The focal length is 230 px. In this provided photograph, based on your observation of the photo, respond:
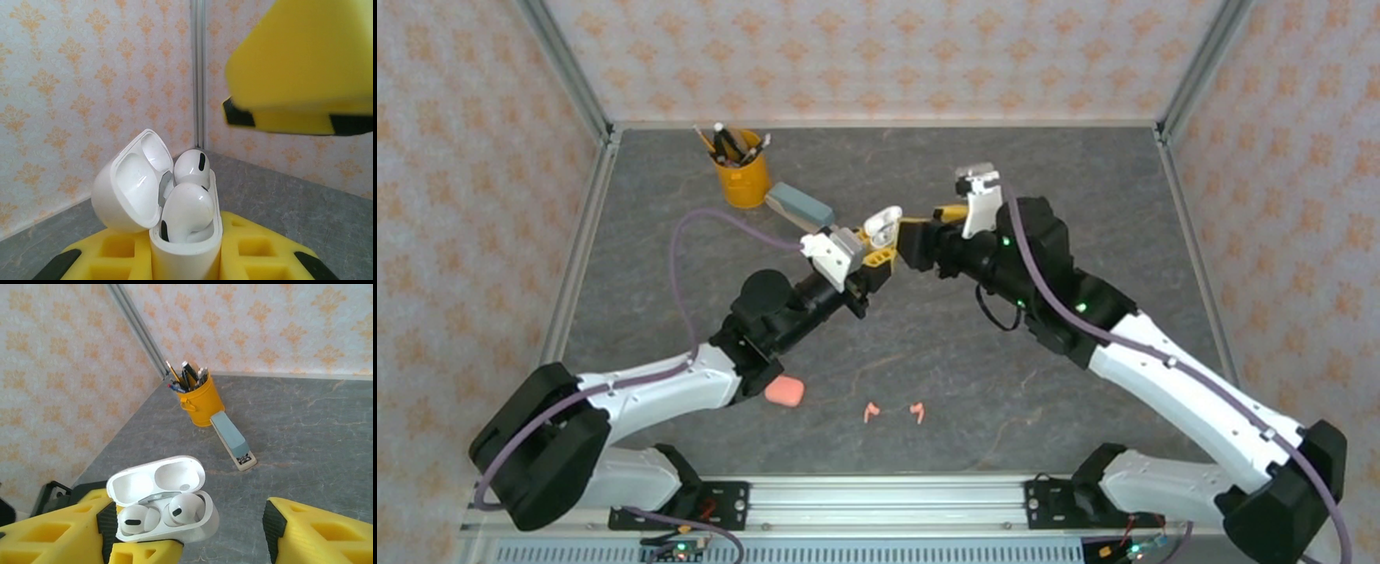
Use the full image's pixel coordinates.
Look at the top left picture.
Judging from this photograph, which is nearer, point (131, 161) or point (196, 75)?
point (131, 161)

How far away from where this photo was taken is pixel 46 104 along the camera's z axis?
19.41 inches

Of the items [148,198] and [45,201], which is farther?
[45,201]

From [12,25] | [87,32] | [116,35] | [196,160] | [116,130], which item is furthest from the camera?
[116,130]

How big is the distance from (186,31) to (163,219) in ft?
2.57

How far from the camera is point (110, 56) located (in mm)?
578

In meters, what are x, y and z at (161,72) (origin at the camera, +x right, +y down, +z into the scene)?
(-0.070, -0.209, 0.707)

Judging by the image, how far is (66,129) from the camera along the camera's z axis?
1.749 feet

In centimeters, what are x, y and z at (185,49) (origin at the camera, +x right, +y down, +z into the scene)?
(0.4, -30.1, 76.0)

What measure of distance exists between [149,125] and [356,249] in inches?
22.42

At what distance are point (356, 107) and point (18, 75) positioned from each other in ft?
1.79

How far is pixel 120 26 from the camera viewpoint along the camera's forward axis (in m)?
0.58

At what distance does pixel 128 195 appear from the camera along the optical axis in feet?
0.20

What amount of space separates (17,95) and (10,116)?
0.147 ft

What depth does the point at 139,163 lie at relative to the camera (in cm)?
7.5

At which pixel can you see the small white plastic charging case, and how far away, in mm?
(187, 252), 57 mm

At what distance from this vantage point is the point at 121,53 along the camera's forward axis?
0.60 meters

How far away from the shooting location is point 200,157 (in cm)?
9.3
